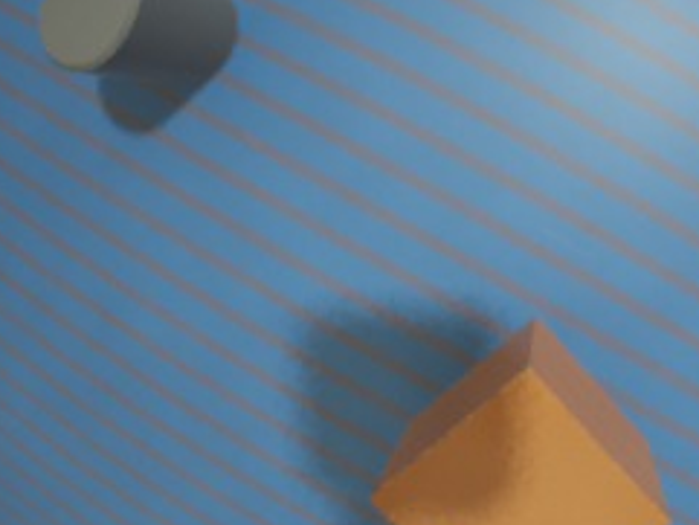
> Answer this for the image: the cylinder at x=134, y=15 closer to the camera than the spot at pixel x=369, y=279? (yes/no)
Yes.
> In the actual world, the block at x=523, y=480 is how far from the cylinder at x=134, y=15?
5.4 inches.
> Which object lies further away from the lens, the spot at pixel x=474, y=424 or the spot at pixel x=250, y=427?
The spot at pixel x=250, y=427.
